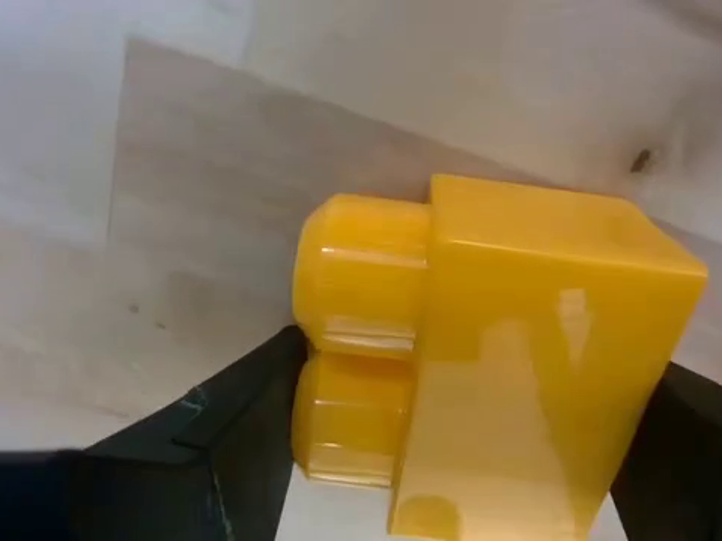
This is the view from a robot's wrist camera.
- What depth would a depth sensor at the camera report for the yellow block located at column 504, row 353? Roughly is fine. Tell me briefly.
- 71 millimetres.
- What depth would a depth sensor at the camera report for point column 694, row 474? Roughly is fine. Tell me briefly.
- 63 millimetres.
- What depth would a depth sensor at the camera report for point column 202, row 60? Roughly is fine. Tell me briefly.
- 85 millimetres.
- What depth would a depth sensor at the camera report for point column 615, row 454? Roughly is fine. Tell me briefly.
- 79 millimetres.
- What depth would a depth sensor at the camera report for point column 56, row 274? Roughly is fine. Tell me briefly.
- 107 millimetres.
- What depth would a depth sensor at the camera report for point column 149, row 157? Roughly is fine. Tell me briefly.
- 94 millimetres.
